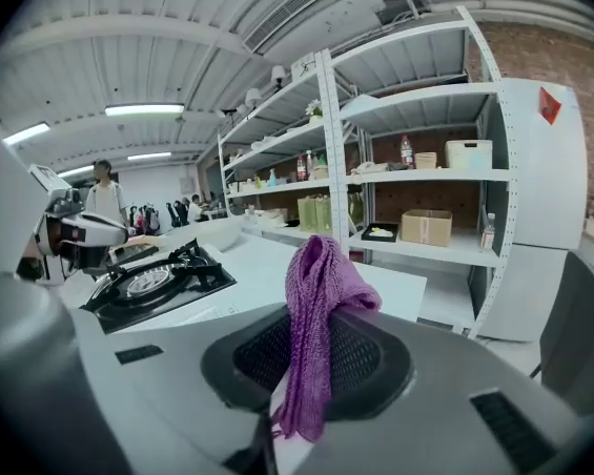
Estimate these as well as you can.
- spatial distance the surface at <331, 81> to the surface at <252, 263> (cm): 120.7
- depth of the surface at <240, 142> (cm): 223.4
- spatial distance the surface at <240, 142> to the surface at <209, 232> (cm): 240.7
- the surface at <331, 81> distance from lens (cm): 76.6
